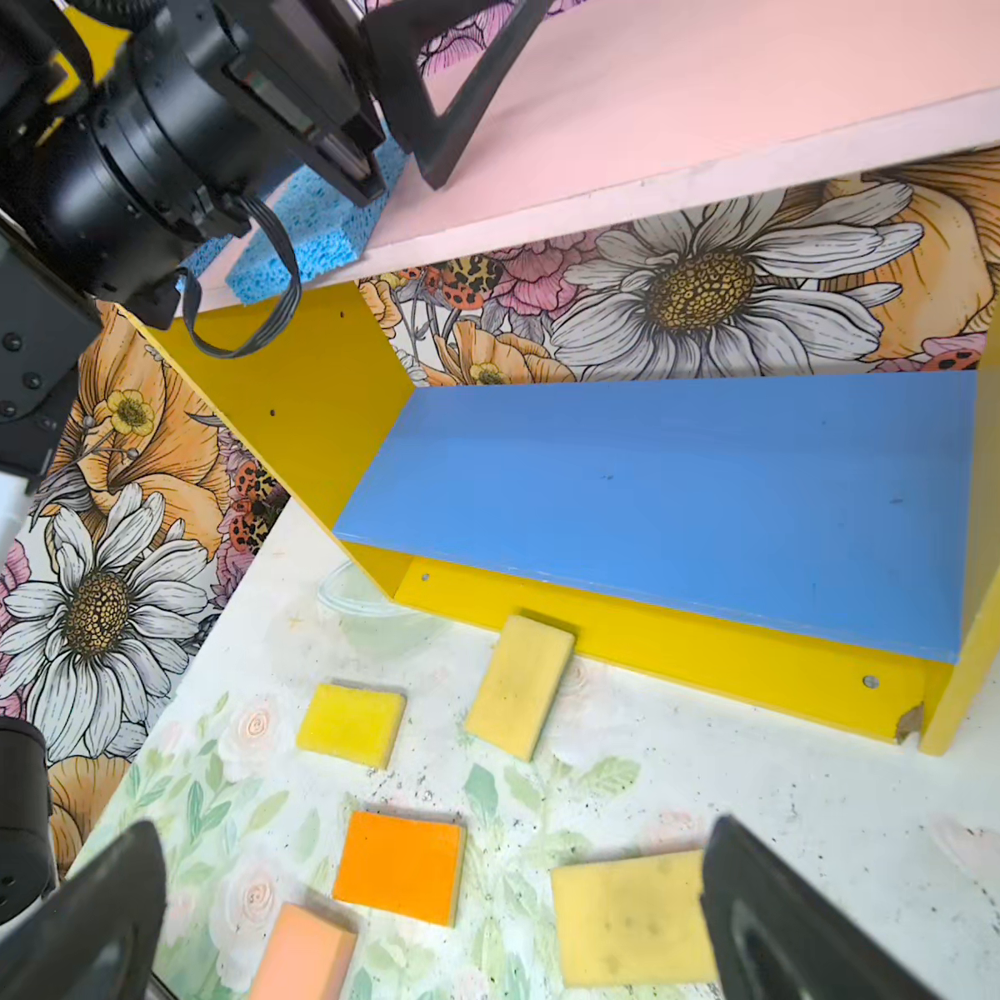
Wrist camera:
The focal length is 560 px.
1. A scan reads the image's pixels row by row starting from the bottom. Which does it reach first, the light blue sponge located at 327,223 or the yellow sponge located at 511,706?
the yellow sponge
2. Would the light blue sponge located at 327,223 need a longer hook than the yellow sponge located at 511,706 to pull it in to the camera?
no
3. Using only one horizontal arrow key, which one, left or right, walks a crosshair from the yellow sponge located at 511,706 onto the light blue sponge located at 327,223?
left
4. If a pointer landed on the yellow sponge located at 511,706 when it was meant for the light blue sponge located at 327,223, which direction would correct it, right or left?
left
